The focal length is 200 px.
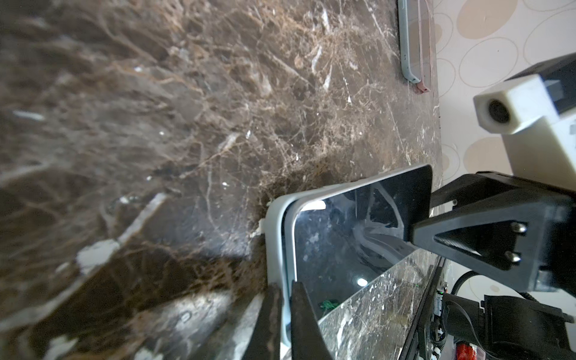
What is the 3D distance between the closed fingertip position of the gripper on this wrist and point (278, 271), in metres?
0.011

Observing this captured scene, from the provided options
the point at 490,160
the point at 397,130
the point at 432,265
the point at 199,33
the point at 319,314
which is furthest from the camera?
the point at 490,160

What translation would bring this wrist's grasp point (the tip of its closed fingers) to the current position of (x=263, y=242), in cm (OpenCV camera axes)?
(-1.0, -2.1, 1.0)

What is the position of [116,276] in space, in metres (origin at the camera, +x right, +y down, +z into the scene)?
(-0.053, 0.028, 0.063)

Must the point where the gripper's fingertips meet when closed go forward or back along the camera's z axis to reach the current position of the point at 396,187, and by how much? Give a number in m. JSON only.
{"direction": "forward", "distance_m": 0.054}

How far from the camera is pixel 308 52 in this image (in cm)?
13.5

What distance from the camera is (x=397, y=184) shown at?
148mm

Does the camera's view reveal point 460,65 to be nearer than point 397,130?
No

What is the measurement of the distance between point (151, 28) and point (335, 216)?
11.2 centimetres

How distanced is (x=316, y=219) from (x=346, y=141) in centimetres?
8.6

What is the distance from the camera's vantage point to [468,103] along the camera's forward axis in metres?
0.527

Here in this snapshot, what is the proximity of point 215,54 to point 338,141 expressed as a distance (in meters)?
0.105

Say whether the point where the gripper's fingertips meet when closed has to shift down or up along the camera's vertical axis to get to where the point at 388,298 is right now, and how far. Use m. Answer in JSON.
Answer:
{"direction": "down", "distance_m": 0.076}

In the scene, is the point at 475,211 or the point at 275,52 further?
the point at 475,211

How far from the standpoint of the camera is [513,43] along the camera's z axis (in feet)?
1.520

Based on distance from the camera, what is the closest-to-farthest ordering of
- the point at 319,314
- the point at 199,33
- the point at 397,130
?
the point at 199,33 → the point at 319,314 → the point at 397,130

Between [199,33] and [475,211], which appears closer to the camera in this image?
[199,33]

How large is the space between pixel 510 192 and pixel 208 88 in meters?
0.206

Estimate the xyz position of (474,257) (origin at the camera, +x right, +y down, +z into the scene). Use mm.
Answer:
(145, 55, 154)

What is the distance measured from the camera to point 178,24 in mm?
78

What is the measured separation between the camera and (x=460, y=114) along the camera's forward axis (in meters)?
0.541

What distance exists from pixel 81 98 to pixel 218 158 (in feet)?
0.144

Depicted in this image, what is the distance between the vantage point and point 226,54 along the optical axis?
0.092 metres

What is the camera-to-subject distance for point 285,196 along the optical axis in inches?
4.13

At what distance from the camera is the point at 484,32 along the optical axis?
491 millimetres

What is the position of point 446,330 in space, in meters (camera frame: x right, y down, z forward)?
(0.269, 0.234, 0.336)

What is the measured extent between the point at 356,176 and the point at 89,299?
175 mm
